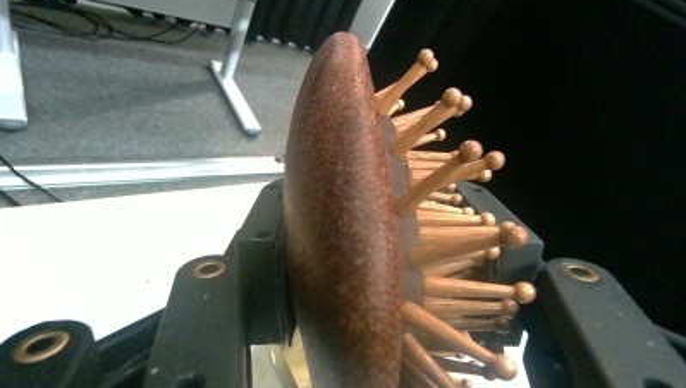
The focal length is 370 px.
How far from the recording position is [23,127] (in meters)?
1.04

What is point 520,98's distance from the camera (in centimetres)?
111.4

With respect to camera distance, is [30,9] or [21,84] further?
[30,9]

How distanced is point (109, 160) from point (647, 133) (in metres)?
1.44

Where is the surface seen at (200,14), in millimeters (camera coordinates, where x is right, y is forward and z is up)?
(-549, 1415, 692)

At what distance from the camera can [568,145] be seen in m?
1.02

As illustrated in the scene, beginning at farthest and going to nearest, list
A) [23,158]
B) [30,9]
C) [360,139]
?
[30,9], [23,158], [360,139]

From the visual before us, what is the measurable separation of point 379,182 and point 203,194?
1.051ft

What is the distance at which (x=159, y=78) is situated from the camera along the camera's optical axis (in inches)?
58.41

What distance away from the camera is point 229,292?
0.07 meters

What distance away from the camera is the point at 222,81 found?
159.8cm

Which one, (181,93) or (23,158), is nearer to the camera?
(23,158)

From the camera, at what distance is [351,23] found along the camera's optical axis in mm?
2322

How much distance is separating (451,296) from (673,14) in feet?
3.73

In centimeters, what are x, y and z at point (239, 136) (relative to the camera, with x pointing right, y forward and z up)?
(-40.3, 144.6, 22.5)

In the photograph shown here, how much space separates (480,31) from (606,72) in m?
0.41

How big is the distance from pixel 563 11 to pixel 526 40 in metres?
0.11

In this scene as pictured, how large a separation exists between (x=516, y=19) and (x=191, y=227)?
1.17 meters

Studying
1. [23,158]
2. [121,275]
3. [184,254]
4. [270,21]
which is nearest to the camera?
[121,275]

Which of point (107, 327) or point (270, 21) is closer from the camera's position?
point (107, 327)

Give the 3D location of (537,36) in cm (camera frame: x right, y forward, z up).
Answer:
(55.8, 107.6, 45.3)

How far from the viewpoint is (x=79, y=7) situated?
1.57 meters

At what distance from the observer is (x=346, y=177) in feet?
0.22
